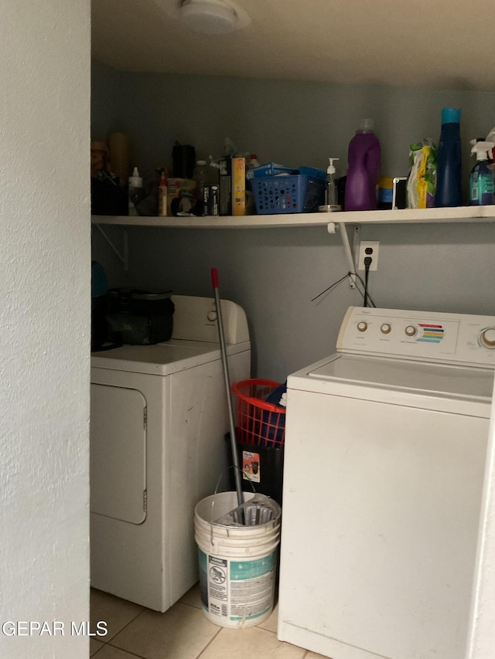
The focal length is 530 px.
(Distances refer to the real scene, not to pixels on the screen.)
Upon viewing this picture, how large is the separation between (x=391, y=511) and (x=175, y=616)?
92 centimetres

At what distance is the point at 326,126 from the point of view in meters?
2.23

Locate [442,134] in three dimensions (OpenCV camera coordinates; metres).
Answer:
(0.67, -0.67, 1.84)

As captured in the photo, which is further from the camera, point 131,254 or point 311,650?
point 131,254

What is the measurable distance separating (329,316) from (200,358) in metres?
0.63

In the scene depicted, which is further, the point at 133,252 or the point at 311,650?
the point at 133,252

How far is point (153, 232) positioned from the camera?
104 inches

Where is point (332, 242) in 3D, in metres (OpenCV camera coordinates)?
(0.36, -0.37, 2.26)

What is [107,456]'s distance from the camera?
6.32 ft

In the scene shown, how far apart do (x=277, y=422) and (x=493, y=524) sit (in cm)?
133

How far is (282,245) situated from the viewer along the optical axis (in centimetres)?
236

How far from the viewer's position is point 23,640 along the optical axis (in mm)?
1050

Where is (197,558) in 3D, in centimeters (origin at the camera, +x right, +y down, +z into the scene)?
(-19, 89, 206)

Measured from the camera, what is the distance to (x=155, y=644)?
179 centimetres

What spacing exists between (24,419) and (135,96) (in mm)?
2068

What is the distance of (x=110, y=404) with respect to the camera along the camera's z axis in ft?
6.28

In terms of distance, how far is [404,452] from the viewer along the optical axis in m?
1.53

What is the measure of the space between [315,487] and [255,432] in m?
0.47

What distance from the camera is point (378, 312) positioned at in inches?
81.1

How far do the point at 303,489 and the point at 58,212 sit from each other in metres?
1.12

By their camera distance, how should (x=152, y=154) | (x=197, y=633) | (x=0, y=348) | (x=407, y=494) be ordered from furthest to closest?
(x=152, y=154) → (x=197, y=633) → (x=407, y=494) → (x=0, y=348)

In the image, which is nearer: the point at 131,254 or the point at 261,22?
the point at 261,22

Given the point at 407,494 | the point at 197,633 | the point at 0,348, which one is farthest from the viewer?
the point at 197,633
